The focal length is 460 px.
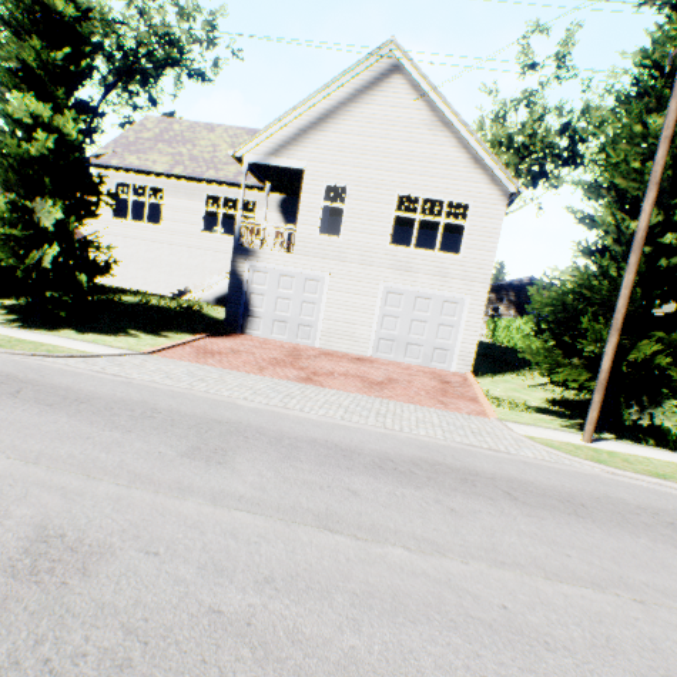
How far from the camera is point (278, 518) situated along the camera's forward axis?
4609mm

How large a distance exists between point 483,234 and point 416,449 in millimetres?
11938

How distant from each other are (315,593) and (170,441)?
12.2ft

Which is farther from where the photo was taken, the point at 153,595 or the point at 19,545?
the point at 19,545

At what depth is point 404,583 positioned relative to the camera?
3.77 m

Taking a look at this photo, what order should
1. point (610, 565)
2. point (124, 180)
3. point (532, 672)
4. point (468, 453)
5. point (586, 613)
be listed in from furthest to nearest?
point (124, 180)
point (468, 453)
point (610, 565)
point (586, 613)
point (532, 672)

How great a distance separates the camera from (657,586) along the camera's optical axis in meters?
4.40

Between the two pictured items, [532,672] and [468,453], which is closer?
[532,672]

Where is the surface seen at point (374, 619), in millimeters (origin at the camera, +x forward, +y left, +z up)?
(3245, -269, -2127)

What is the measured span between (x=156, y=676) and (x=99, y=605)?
779mm

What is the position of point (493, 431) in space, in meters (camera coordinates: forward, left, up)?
(10.32, -3.58, -2.16)

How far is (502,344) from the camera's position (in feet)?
116

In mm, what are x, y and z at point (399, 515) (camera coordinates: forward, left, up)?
(5126, -714, -2070)

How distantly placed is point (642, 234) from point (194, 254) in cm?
2020

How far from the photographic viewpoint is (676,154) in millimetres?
11461

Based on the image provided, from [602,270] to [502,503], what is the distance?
8.43 m

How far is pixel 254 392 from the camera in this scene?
10.3m

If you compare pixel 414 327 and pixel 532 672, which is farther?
pixel 414 327

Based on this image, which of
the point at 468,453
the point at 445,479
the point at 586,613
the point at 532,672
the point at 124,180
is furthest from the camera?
the point at 124,180

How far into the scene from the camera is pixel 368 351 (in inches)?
721

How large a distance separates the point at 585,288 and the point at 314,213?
10.4 meters

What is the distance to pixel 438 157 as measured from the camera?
1766 centimetres

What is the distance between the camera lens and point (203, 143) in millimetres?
27118
